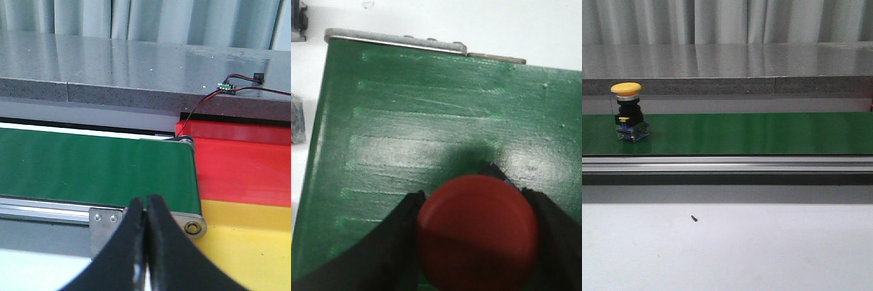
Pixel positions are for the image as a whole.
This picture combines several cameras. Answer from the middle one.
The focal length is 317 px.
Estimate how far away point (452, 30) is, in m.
0.246
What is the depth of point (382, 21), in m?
0.248
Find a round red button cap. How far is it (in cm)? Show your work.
Pixel: (477, 239)
Edge pixels: (417, 240), (538, 240)
Span in the image = 538 - 417 = 121 px
Actual span ≈ 3.8 cm
Depth = focal length × actual span / span in the image = 317 × 3.8 / 121 = 10.0 cm
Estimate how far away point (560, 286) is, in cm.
8.4
